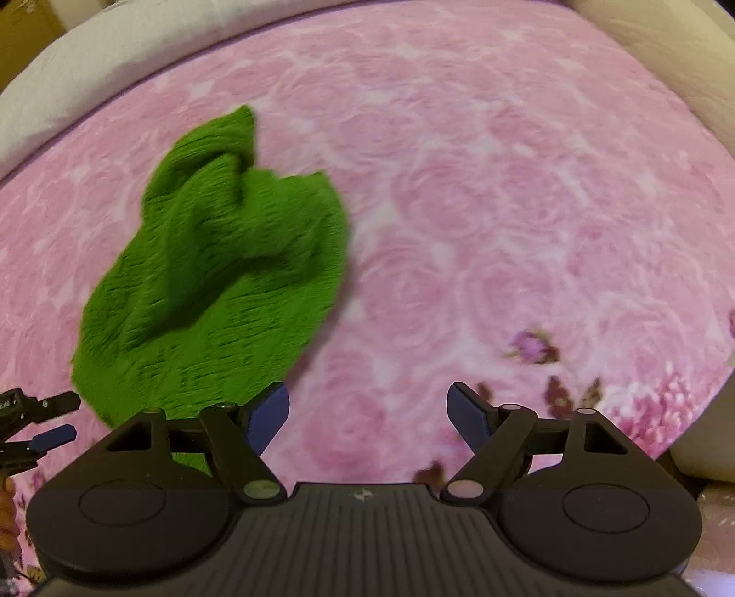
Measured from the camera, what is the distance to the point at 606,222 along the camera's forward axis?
0.327m

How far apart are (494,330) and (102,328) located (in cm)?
37.5

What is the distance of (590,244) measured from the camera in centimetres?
31.8

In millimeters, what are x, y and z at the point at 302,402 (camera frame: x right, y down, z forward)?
(-51, 76, 280)

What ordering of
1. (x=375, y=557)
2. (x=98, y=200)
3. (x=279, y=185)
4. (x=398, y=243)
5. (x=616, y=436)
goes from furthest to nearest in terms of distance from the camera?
(x=98, y=200) > (x=398, y=243) > (x=279, y=185) > (x=616, y=436) > (x=375, y=557)

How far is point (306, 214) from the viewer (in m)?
0.253

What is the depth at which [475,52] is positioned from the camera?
454mm

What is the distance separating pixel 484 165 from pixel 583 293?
0.188 meters

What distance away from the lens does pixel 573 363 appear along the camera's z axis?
10.84 inches

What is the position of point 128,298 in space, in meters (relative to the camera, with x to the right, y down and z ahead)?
(-0.224, -0.013, 0.271)

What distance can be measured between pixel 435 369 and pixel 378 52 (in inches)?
20.25

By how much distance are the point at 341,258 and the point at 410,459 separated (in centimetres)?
17.5

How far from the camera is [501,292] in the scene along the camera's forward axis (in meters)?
0.305

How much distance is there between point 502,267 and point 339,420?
0.209m

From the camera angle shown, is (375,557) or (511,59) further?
(511,59)

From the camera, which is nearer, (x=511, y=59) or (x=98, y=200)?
(x=98, y=200)

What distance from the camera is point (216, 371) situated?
258mm

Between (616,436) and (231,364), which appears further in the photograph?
(231,364)

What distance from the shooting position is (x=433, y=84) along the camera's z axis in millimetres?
420

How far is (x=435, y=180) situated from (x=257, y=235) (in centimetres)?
22.0

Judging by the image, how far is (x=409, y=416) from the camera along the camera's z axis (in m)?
0.272

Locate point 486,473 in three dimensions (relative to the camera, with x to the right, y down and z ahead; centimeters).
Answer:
(2.5, 3.3, 6.2)

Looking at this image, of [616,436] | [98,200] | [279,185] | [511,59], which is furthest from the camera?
[511,59]
